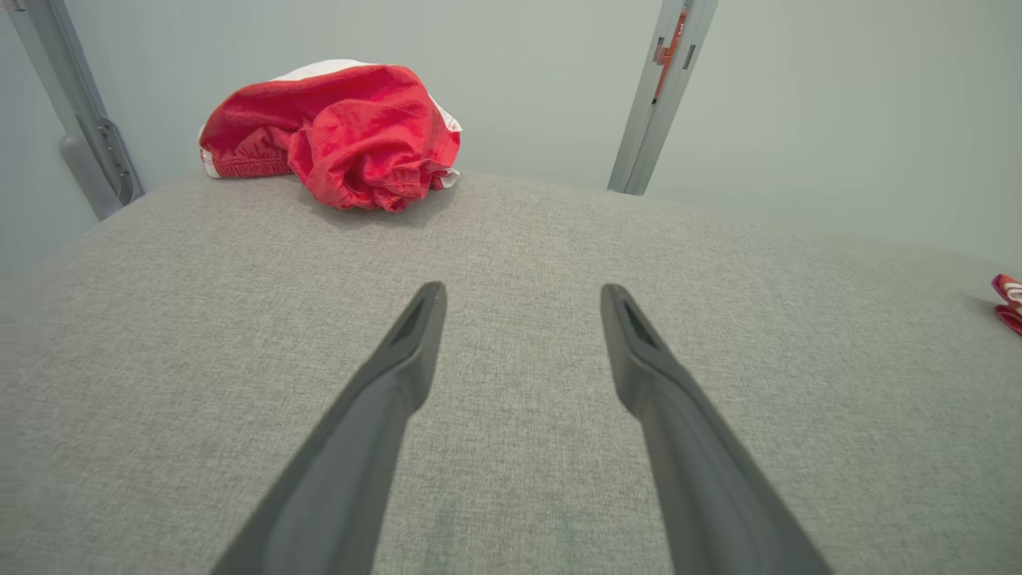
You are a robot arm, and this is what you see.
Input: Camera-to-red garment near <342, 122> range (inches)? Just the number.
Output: 12.3
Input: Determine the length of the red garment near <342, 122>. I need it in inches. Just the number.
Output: 8.5
